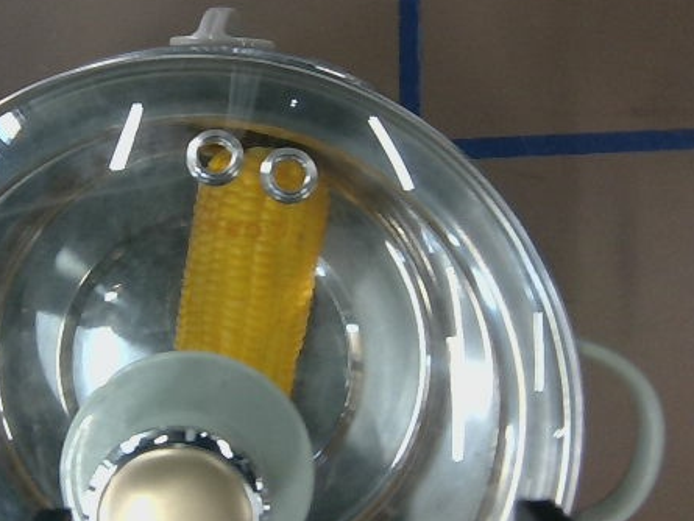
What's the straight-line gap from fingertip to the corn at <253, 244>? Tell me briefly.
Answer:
The corn at <253, 244> sits 0.120 metres from the gripper's fingertips.
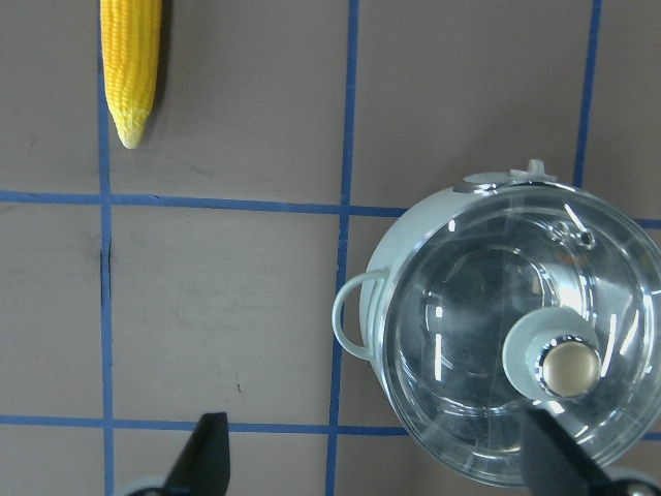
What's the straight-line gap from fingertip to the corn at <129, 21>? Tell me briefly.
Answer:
The corn at <129, 21> sits 0.410 metres from the gripper's fingertips.
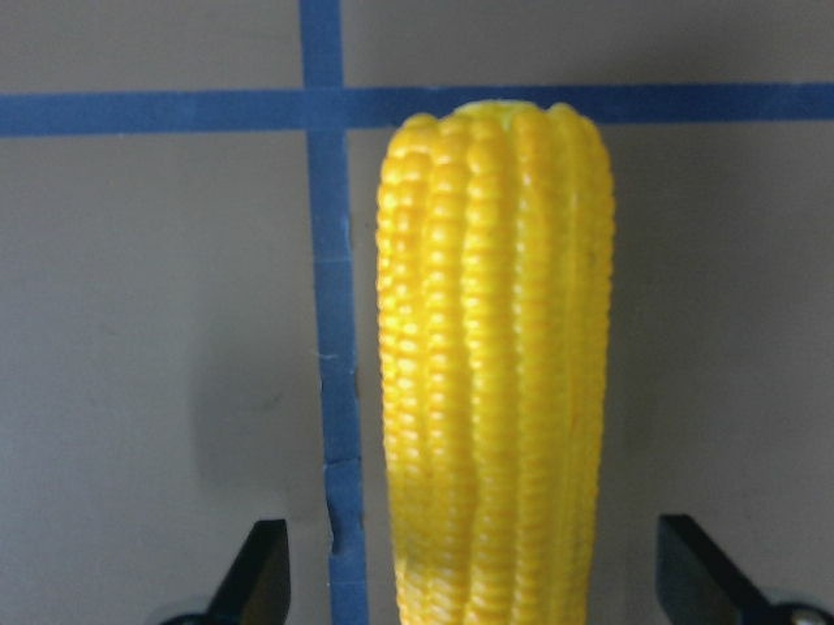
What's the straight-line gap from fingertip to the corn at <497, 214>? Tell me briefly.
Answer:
The corn at <497, 214> sits 0.090 metres from the gripper's fingertips.
